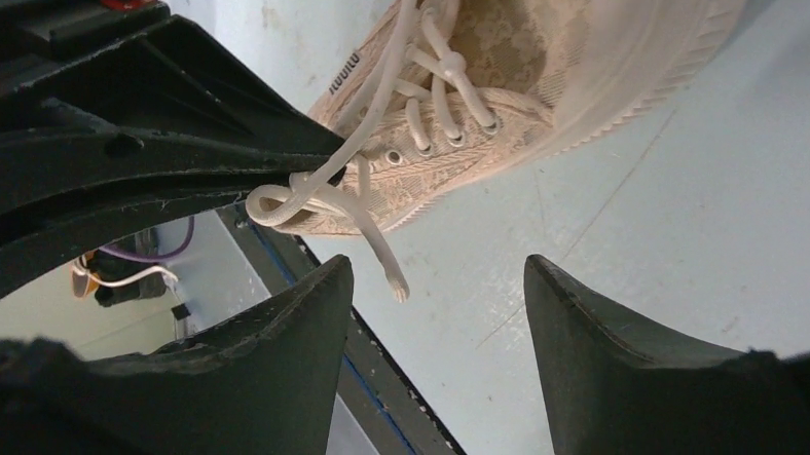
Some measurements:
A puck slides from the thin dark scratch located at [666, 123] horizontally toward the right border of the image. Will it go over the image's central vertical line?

no

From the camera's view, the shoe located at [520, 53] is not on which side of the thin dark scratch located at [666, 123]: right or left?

right

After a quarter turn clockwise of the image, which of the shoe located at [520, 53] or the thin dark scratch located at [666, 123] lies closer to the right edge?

the shoe

